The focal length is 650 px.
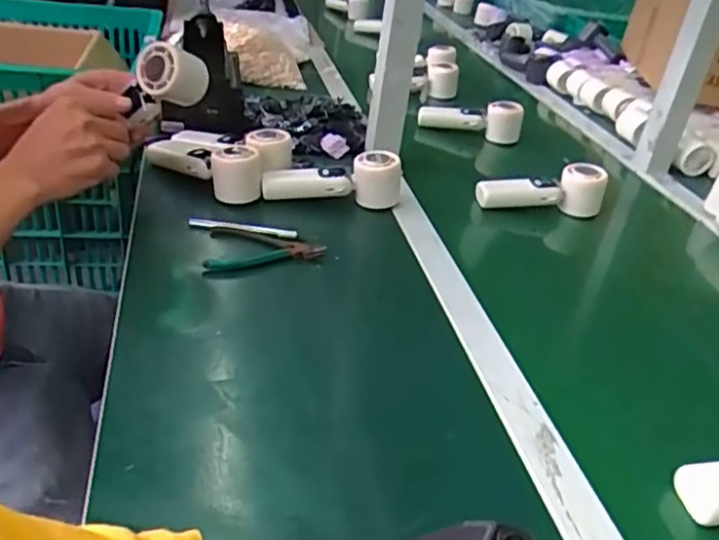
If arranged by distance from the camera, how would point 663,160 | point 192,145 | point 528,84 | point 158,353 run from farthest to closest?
point 528,84
point 663,160
point 192,145
point 158,353

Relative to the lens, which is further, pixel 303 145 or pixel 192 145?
pixel 303 145

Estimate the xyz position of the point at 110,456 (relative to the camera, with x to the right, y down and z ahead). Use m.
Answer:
(-0.170, 0.127, 0.444)

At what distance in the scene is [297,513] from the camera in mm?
425

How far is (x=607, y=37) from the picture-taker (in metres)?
1.494

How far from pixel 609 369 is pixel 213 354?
817mm

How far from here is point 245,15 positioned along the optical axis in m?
1.190

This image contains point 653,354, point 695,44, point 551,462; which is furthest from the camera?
point 653,354

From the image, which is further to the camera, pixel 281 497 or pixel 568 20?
pixel 568 20

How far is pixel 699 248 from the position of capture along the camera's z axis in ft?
2.915

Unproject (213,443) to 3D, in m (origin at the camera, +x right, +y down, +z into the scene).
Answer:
(-0.103, 0.122, 0.460)

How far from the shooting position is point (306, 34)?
131.3 centimetres

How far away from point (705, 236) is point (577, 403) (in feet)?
1.224

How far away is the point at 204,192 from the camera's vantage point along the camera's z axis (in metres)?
0.764

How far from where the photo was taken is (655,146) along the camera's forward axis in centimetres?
99.0

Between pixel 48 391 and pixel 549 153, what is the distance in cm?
86.1

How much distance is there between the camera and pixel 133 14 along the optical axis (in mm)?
1227

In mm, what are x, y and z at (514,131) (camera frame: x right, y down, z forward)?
(248, -221, 1038)

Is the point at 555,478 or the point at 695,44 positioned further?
the point at 695,44

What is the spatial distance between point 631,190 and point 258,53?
0.639m

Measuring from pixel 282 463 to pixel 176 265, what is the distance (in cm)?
25.8

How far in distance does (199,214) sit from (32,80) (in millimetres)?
392

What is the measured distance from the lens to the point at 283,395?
51.1 centimetres
